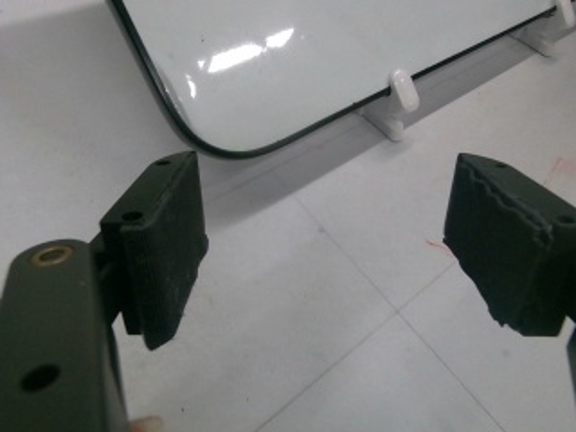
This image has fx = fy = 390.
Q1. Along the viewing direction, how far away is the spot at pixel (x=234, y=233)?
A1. It's roughly 7.0 in from the lens.

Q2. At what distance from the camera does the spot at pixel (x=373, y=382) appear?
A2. 5.8 in or so.

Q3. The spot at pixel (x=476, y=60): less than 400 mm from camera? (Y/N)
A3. Y

